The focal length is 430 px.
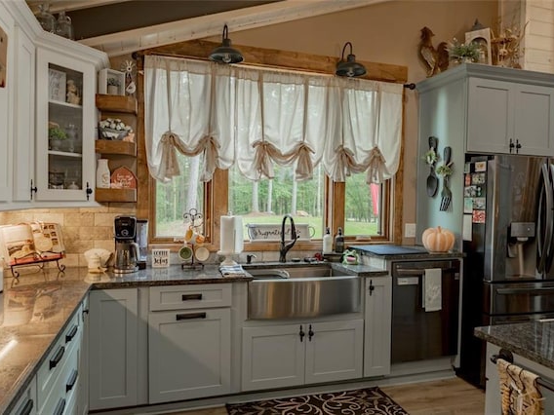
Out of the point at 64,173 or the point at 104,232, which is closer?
the point at 64,173

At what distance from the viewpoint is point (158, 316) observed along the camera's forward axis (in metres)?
2.68

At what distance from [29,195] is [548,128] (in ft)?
12.8

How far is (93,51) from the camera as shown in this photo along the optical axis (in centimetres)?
272

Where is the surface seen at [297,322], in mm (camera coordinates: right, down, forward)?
(144, 795, 2949)

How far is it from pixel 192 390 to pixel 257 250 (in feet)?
3.83

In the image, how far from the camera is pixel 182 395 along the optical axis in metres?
2.75

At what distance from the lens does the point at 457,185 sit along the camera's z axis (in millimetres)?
3455

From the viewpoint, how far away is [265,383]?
9.53 ft

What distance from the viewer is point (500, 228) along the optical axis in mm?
3172

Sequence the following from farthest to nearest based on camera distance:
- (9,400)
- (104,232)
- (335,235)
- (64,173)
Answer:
(335,235) > (104,232) > (64,173) > (9,400)

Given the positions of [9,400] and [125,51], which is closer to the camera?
[9,400]

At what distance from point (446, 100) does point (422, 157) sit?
20.6 inches

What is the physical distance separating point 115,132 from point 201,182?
0.75 m

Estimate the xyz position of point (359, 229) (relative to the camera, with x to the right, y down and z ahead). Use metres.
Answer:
(0.74, 0.20, 3.83)

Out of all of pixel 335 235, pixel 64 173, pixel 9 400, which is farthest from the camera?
pixel 335 235

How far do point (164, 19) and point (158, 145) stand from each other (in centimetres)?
88

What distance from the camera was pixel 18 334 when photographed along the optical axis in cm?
162

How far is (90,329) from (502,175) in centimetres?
301

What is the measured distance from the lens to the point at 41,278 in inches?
106

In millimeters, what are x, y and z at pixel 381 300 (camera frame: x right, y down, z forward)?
(777, 690, 3178)

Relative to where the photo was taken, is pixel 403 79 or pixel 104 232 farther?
pixel 403 79

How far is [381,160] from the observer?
372 centimetres
